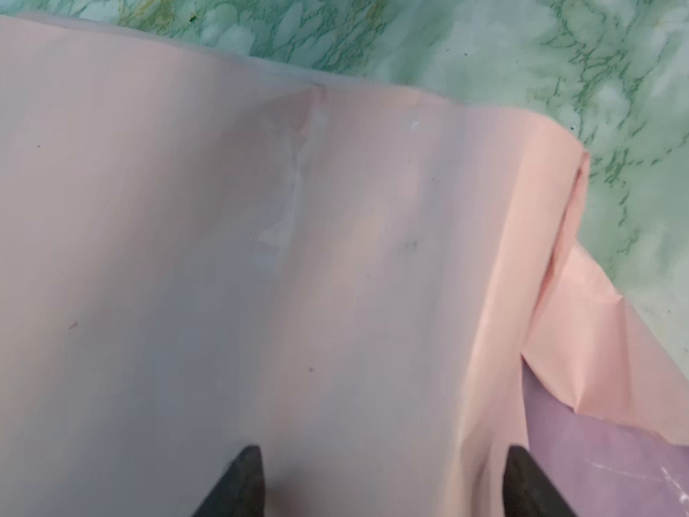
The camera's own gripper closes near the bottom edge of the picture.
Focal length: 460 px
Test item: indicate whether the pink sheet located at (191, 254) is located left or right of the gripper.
left
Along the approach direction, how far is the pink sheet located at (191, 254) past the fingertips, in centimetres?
about 3.5 cm
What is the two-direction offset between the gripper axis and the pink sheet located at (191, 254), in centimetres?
left by 4.5 cm, up by 2.8 cm
